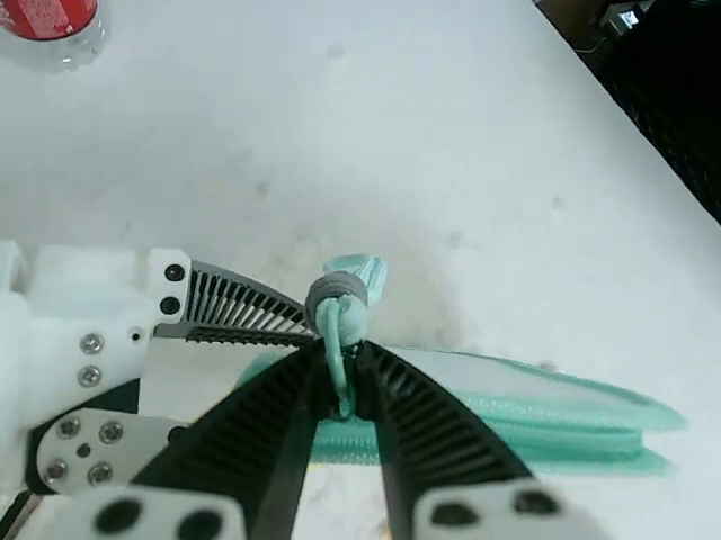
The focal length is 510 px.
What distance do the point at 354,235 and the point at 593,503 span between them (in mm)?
249

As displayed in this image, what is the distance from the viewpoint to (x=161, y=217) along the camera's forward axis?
1.148 feet

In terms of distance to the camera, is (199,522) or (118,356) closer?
(199,522)

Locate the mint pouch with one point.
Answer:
(541, 411)

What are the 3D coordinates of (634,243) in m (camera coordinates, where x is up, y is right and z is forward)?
(0.022, 0.215, 0.417)

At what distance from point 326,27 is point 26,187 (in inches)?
10.04

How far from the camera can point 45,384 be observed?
15.1 centimetres

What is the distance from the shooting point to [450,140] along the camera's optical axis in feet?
1.358

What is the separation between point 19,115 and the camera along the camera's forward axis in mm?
352

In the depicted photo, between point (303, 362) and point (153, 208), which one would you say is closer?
point (303, 362)

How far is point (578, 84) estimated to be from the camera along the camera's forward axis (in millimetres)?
456

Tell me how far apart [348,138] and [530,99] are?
0.549 feet

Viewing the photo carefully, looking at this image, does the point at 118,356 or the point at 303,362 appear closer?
the point at 303,362

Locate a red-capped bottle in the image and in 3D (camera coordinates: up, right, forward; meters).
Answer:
(51, 23), at (0.157, -0.203, 0.320)

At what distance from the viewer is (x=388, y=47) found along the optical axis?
0.428 metres

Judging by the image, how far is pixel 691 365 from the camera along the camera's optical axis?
394 millimetres

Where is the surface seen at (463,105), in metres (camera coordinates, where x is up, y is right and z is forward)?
(0.139, 0.077, 0.426)

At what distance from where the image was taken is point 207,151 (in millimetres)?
370

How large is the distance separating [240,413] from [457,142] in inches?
13.91
